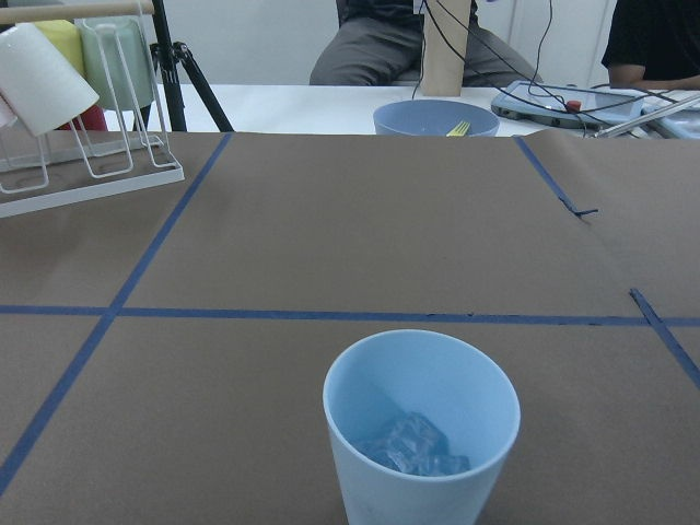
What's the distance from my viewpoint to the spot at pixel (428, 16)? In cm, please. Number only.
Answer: 117.0
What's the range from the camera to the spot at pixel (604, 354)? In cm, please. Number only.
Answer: 34.3
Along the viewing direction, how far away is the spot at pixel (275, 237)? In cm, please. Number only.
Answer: 47.2
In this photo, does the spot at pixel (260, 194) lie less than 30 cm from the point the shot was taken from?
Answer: no
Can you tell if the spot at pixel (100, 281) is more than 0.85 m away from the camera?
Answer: no
